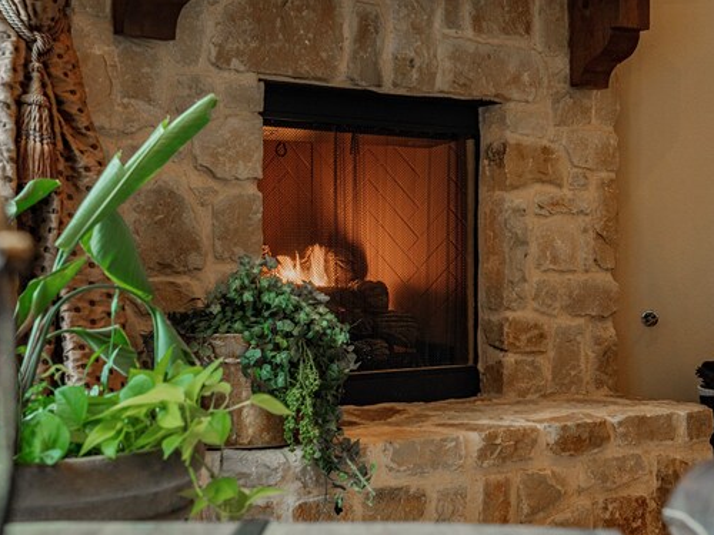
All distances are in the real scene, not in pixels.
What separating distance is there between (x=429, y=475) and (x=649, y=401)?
3.37 ft

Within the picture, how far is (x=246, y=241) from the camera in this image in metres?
3.13

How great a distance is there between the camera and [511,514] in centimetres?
311

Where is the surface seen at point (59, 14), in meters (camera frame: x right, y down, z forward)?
(-0.70, -0.59, 2.67)

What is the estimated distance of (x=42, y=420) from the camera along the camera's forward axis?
1.33 m

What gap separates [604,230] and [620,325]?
43 centimetres

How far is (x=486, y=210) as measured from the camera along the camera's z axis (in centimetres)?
369

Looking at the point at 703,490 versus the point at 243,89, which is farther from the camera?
the point at 243,89

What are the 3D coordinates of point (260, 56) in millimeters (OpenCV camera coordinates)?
(-267, -586, 3139)

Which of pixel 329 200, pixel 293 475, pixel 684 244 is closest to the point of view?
pixel 293 475

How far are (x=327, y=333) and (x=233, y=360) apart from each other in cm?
22

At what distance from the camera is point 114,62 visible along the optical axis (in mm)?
2935

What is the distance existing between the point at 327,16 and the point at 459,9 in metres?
0.47

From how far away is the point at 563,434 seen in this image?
3171 mm

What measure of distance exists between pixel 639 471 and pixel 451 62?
1.36 metres

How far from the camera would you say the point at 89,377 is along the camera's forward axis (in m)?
2.52

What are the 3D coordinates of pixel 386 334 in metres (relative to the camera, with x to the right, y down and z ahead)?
(0.09, 0.21, 3.55)

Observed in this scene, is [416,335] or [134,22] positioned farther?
[416,335]

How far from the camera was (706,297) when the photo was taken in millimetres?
4087

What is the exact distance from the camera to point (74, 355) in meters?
2.48

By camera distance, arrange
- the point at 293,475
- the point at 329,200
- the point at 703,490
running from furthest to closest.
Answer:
the point at 329,200 > the point at 293,475 > the point at 703,490

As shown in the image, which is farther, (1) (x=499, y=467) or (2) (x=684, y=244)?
(2) (x=684, y=244)

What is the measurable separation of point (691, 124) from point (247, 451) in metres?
2.27
